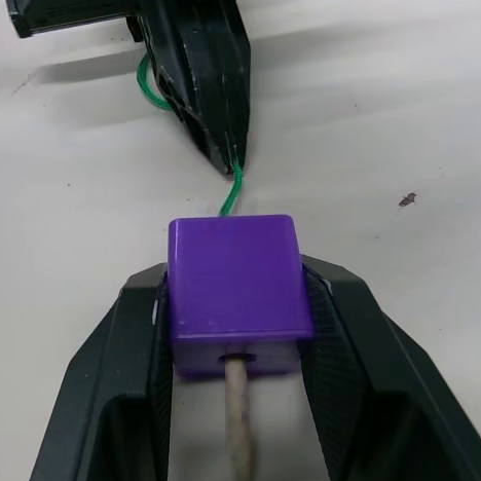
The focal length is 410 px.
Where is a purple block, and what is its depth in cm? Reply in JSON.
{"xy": [238, 300], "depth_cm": 8.2}
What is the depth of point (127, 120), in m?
0.15
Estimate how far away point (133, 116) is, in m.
0.16
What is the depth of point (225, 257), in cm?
8.8
